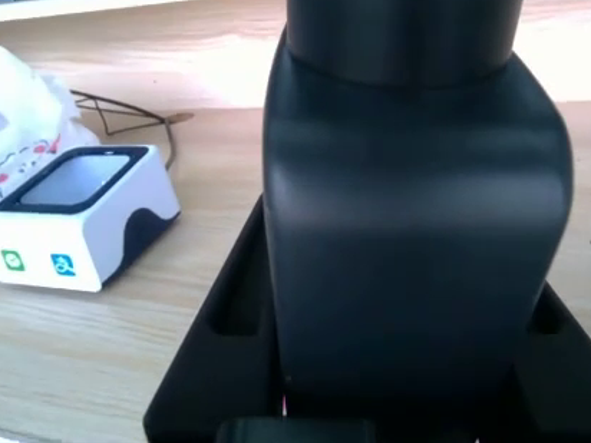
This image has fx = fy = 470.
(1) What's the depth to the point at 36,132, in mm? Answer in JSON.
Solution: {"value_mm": 482}
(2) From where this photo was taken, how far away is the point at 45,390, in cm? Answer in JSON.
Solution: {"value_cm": 28.6}
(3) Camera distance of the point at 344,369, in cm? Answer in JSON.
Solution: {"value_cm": 7.1}
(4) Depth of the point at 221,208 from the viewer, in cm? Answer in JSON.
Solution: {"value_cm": 44.2}
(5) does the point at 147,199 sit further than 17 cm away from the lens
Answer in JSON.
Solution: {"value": true}
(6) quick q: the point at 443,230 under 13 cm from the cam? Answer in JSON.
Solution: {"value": true}
